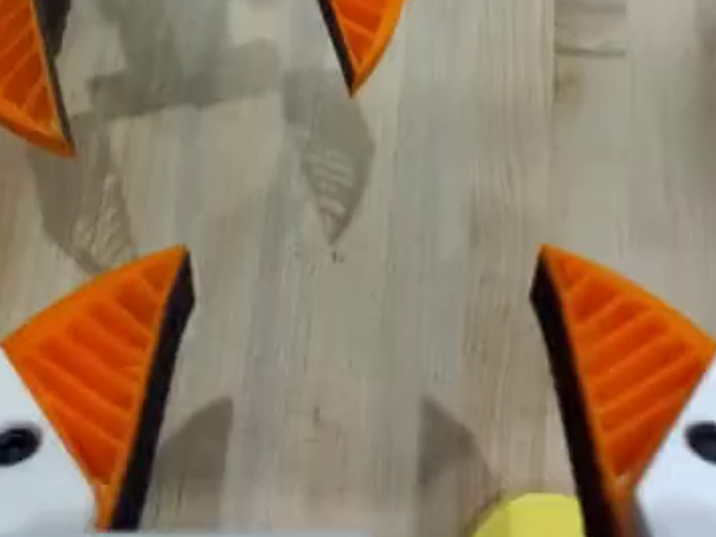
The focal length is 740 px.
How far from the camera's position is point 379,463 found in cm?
37.5

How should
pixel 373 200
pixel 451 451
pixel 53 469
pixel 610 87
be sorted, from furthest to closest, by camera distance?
pixel 610 87 → pixel 373 200 → pixel 451 451 → pixel 53 469

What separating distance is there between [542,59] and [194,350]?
270 millimetres

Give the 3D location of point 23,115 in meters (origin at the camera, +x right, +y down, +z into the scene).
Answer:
(-0.104, -0.047, 0.225)

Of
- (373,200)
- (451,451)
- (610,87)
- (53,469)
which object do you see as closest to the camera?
(53,469)

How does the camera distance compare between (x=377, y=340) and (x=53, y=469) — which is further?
(x=377, y=340)

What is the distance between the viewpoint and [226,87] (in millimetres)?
421

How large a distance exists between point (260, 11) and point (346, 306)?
0.187 meters

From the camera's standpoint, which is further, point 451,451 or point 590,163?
point 590,163

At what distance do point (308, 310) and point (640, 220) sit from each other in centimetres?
20.0

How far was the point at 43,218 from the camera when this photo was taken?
38.9 centimetres

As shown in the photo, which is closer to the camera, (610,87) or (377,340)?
(377,340)

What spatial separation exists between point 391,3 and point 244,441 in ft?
0.740

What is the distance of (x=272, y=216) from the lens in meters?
0.404

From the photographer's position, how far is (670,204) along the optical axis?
17.10 inches

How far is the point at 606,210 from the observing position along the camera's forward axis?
0.428 metres

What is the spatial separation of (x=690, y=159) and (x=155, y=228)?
0.315 metres

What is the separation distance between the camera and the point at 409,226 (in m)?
0.411

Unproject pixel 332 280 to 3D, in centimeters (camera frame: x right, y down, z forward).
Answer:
(-1.4, 0.6, 39.8)

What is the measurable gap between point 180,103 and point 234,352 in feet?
0.481

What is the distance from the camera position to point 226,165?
0.408 meters

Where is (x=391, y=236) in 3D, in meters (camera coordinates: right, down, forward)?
(0.018, -0.018, 0.409)

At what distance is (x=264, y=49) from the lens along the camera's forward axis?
16.92 inches
